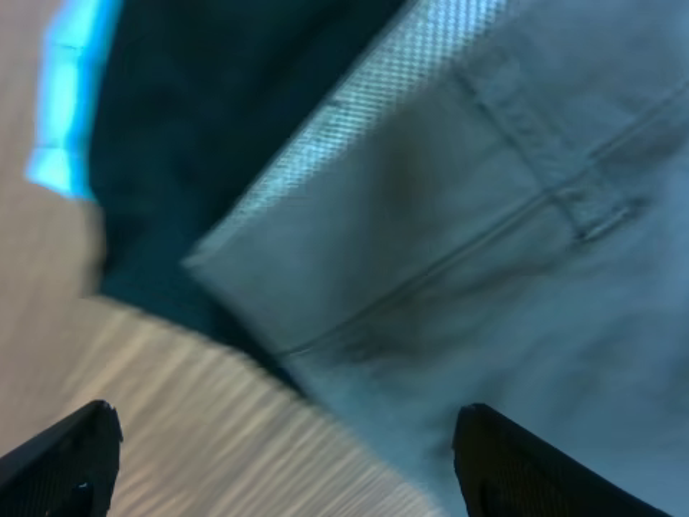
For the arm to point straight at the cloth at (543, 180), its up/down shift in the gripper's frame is 3.5 cm up.
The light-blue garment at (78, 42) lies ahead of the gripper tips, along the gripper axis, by 8.9 cm.
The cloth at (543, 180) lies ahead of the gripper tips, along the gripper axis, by 6.2 cm.
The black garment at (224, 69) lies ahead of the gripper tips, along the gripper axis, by 7.5 cm.
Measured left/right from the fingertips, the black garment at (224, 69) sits 1.8 cm to the left.
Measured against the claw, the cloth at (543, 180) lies right.
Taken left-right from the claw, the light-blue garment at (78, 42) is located 6.6 cm to the left.
